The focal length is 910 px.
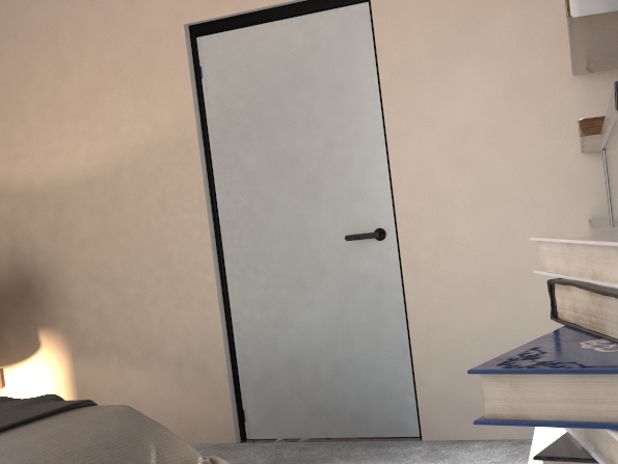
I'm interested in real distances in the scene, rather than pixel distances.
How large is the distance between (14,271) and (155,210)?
1.00 metres

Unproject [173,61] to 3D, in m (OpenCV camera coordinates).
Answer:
(-0.66, -0.84, 4.63)

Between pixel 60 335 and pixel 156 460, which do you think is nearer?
pixel 156 460

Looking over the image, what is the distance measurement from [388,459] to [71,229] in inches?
85.1

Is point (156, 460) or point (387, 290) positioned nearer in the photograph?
point (156, 460)

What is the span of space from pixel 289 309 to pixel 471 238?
1017 millimetres

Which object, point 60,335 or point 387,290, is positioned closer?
point 387,290

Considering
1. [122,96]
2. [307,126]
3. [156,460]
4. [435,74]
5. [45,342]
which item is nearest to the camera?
[156,460]

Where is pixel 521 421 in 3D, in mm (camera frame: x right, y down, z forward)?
(93, 83, 391)

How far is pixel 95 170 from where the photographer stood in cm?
490

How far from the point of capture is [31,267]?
5.14m

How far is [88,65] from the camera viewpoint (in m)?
4.87

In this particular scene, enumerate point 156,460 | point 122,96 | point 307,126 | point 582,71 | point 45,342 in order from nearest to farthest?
point 156,460 < point 582,71 < point 307,126 < point 122,96 < point 45,342

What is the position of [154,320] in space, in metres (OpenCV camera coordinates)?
(-0.79, 0.45, 4.80)

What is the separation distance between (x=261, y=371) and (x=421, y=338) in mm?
899

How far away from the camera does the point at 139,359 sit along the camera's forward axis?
4857 millimetres

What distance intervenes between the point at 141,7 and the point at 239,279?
4.75ft

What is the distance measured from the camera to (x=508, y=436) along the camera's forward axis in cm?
398

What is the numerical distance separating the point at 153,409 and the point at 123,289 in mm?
645

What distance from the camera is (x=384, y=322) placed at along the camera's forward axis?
4.27 m

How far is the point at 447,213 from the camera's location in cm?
403

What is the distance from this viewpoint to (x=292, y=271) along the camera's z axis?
176 inches

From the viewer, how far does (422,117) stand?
4.05 metres
